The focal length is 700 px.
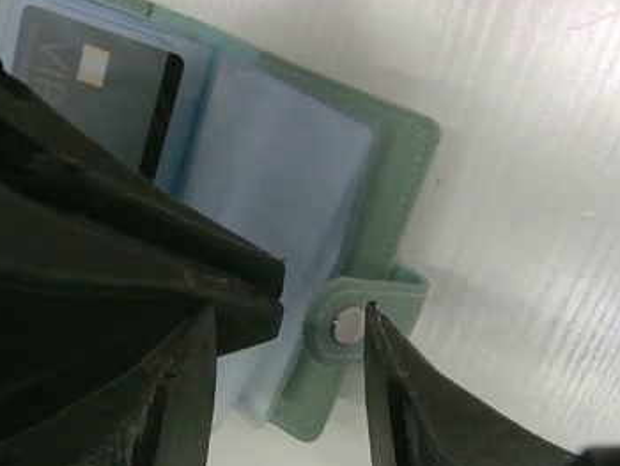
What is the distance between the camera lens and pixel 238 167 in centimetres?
20.4

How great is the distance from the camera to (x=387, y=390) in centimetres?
10.3

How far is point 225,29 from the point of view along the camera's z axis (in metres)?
0.214

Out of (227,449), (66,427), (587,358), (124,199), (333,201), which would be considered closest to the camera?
(66,427)

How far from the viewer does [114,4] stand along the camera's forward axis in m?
0.216

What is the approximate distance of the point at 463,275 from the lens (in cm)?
21.4

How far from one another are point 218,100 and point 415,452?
14.8cm

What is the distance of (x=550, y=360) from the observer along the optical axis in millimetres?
213

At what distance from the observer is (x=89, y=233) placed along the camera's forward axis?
125mm

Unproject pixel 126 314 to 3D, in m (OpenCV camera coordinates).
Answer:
(-0.037, 0.016, 0.139)

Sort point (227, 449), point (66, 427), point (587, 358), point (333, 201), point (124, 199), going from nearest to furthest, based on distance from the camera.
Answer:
1. point (66, 427)
2. point (124, 199)
3. point (333, 201)
4. point (587, 358)
5. point (227, 449)

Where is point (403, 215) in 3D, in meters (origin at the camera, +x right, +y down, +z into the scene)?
(0.025, -0.005, 0.187)

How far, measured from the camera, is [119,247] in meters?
0.130

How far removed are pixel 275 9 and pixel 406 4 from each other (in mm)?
39

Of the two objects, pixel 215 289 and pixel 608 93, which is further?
pixel 608 93

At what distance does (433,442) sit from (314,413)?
0.135m

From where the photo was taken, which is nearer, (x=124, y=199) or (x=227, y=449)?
(x=124, y=199)

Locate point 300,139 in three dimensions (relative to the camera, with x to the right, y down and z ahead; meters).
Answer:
(-0.003, -0.026, 0.191)

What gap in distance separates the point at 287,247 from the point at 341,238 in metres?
0.016

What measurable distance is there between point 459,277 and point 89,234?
124 mm

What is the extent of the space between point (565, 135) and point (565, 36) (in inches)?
1.09

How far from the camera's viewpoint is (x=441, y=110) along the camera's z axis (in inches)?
8.06

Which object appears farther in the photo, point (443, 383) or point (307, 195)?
point (307, 195)
